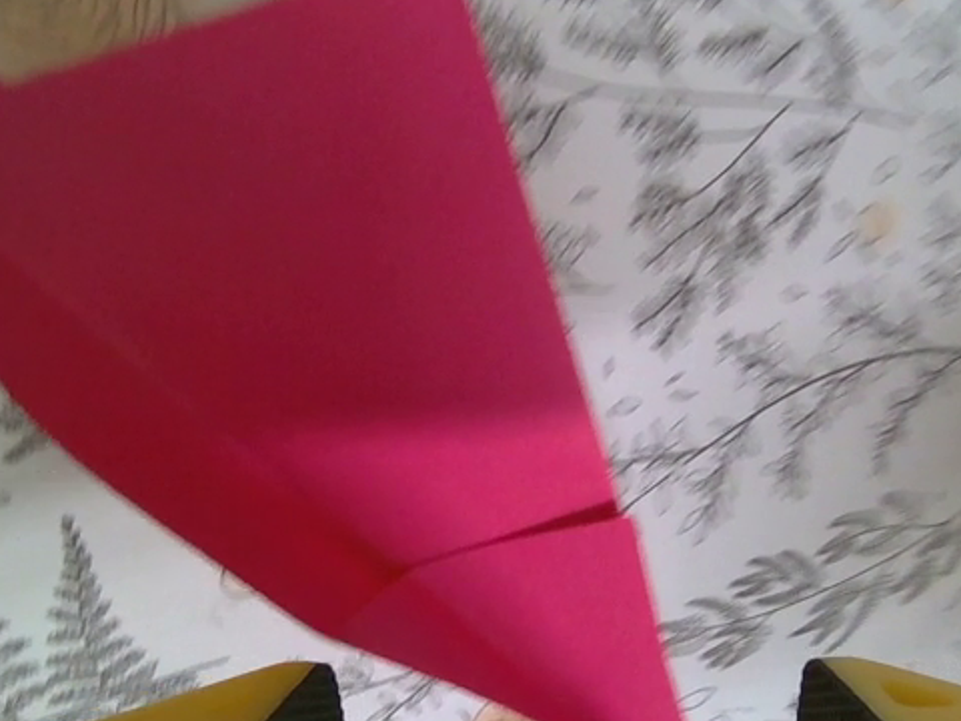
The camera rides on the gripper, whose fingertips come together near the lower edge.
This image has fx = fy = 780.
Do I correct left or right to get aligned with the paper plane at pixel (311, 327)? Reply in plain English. Aligning the TCP with the paper plane at pixel (311, 327) requires a shift to the left.
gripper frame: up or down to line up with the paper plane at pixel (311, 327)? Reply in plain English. In gripper coordinates, the vertical direction toward the paper plane at pixel (311, 327) is up.
